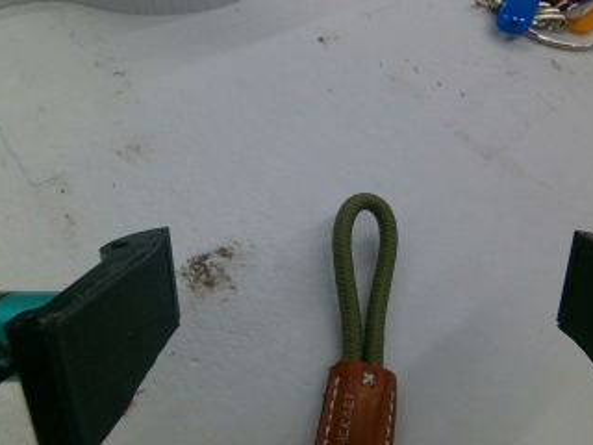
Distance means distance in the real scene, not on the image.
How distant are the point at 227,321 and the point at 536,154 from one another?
175mm

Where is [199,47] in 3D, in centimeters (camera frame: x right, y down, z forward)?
(-5.5, -10.0, 23.4)

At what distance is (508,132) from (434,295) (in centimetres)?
10.9

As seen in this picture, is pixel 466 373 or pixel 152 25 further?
pixel 152 25

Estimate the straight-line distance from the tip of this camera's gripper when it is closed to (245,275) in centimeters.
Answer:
6.5

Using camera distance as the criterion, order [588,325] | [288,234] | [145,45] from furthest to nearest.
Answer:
[145,45], [288,234], [588,325]

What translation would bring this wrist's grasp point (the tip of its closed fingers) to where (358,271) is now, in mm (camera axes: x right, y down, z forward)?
(7, 13, 53)

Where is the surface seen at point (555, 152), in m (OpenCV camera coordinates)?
(0.137, -0.037, 0.202)

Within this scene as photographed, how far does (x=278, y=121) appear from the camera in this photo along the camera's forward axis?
0.21 metres

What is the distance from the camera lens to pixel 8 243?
168 mm

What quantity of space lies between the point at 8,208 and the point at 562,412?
0.762ft

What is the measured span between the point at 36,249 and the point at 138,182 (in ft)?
0.15

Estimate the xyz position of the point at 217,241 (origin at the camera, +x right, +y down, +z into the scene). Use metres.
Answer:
(-0.032, 0.008, 0.171)

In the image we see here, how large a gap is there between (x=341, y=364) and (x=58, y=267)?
11.6 centimetres

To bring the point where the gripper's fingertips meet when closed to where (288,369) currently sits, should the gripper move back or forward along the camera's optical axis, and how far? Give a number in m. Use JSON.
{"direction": "forward", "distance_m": 0.033}

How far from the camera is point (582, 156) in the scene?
0.660 feet

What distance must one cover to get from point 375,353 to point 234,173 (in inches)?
4.00

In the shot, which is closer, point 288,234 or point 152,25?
point 288,234

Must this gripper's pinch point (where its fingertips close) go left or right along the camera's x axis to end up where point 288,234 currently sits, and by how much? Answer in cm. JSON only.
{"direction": "left", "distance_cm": 2.2}

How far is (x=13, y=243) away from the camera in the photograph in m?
0.17

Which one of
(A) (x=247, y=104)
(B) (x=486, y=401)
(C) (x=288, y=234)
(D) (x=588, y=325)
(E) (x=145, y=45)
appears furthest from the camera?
(E) (x=145, y=45)

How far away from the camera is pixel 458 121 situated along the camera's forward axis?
211 millimetres

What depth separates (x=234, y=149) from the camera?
0.20m

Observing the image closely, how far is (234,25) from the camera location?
0.25 meters

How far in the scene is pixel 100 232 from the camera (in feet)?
0.56

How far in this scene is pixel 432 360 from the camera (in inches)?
5.78
